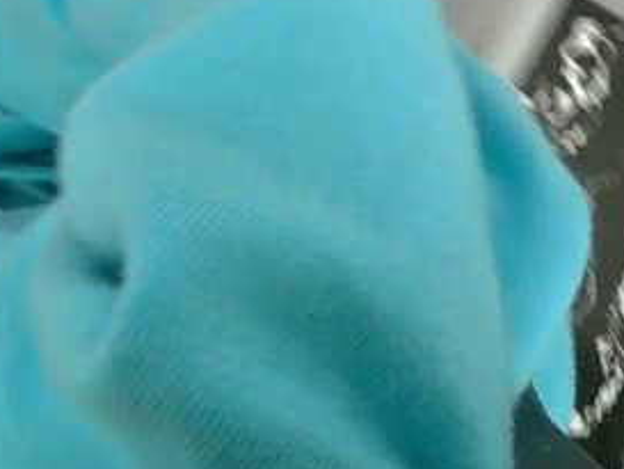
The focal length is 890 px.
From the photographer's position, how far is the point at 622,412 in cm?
40.6

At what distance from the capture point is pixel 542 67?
426 mm

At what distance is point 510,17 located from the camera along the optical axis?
1.054 ft

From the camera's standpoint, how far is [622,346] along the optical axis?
411mm

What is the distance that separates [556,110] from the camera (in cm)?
42.3

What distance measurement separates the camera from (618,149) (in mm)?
424
